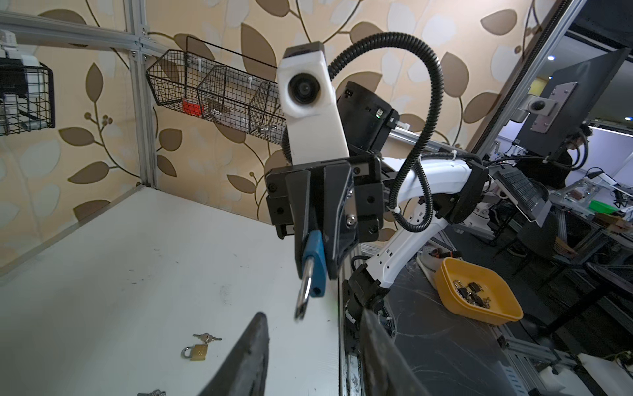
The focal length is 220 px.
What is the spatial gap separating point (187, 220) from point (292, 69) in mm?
692

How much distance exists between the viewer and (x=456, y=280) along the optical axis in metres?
0.771

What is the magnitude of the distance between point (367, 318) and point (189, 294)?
555 millimetres

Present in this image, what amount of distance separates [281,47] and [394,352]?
2.298ft

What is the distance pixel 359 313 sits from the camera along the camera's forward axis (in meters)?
0.545

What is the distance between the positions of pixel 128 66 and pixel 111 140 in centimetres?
19.9

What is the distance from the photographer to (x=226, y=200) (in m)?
0.850

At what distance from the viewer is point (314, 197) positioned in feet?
0.545

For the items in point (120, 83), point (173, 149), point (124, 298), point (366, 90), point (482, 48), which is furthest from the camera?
point (173, 149)

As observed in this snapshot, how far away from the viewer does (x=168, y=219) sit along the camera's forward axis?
673 mm

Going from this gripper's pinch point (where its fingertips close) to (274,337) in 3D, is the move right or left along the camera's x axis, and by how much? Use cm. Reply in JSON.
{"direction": "left", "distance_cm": 9.2}

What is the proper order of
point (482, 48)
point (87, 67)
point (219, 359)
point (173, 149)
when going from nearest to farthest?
point (219, 359) < point (87, 67) < point (482, 48) < point (173, 149)

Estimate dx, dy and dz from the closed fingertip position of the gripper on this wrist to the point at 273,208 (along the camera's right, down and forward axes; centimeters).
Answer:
(-3.7, -4.2, 10.3)

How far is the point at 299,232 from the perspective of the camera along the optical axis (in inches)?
5.16

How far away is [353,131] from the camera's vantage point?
0.244 meters

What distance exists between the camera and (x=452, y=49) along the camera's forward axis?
580mm

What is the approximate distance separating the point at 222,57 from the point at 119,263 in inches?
22.16

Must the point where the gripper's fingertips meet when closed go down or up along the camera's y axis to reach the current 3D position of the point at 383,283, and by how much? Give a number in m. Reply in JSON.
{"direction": "down", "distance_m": 0.127}

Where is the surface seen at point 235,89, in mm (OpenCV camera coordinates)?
(-233, -294, 640)

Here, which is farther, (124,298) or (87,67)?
(87,67)

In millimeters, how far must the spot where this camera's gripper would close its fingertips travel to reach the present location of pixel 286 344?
469

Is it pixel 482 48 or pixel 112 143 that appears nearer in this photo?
pixel 482 48

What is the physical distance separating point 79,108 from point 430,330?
105.2 centimetres

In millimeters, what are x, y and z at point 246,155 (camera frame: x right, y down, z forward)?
(-241, -138, 767)

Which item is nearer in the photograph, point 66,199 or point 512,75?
point 66,199

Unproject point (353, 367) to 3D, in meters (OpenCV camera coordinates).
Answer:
(0.084, 0.348, 0.486)

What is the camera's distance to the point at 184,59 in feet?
1.997
